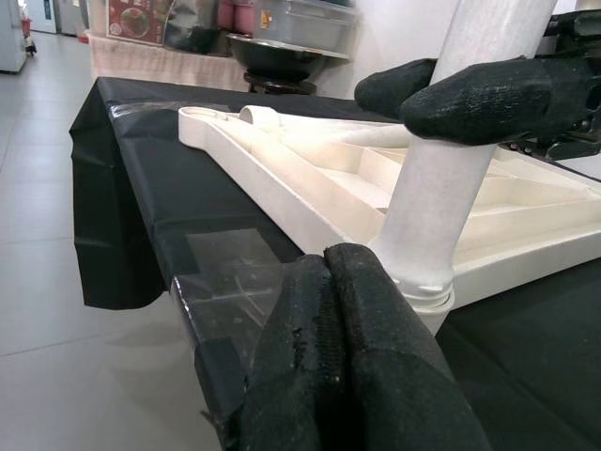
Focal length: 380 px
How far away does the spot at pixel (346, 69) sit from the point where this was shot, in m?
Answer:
1.190 m
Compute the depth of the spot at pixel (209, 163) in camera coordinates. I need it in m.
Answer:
0.373 m
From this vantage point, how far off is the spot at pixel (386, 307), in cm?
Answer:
6.7 cm
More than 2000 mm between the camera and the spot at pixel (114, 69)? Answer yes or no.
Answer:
no
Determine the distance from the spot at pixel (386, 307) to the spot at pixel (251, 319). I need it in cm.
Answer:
13.9 cm
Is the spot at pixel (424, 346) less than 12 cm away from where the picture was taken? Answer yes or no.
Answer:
yes
